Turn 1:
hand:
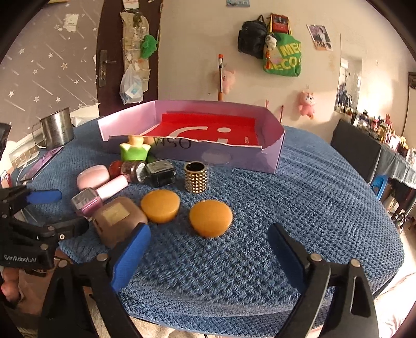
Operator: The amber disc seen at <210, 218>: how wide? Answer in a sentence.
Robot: The amber disc seen at <210, 218> has a width of 0.038 m.
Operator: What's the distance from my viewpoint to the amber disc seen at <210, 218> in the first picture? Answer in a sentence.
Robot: Along the camera's viewing axis, the amber disc seen at <210, 218> in the first picture is 0.134 m out.
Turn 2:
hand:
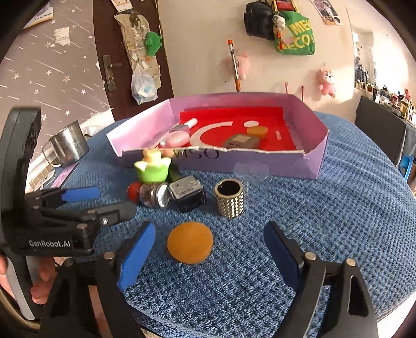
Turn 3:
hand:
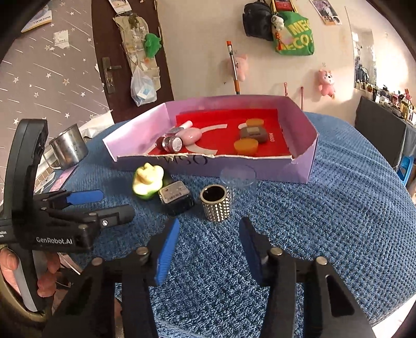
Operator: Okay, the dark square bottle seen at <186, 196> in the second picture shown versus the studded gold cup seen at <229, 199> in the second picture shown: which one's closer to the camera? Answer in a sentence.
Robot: Measured from the camera, the closer of the dark square bottle seen at <186, 196> in the second picture shown and the studded gold cup seen at <229, 199> in the second picture shown is the studded gold cup.
